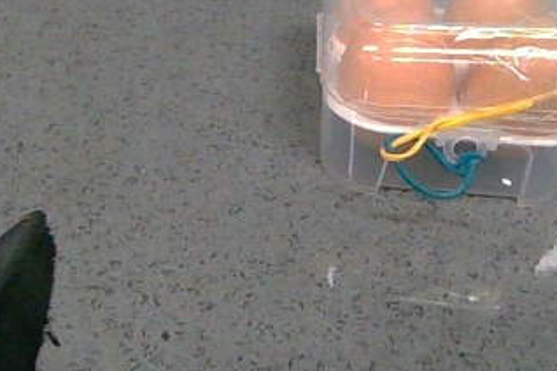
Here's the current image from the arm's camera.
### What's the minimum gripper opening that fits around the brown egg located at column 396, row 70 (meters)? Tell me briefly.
Somewhere near 0.039 metres.

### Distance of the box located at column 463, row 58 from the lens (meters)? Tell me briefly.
Somewhere near 0.243 metres.

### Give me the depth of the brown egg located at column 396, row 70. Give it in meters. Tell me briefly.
Roughly 0.237 metres.

